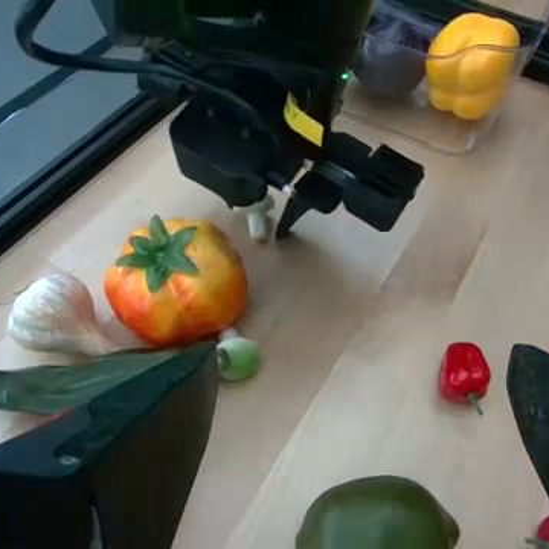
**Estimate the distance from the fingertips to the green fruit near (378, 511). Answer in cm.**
14.6

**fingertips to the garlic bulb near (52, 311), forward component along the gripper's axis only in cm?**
15.9

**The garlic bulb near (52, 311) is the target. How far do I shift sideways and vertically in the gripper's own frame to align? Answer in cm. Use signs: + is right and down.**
[-16.5, 5.7]

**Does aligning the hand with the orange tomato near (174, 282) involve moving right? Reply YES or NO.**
NO

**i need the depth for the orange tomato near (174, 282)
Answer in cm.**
27.0

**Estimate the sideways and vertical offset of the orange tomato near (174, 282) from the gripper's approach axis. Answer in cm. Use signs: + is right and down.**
[-9.2, 3.8]

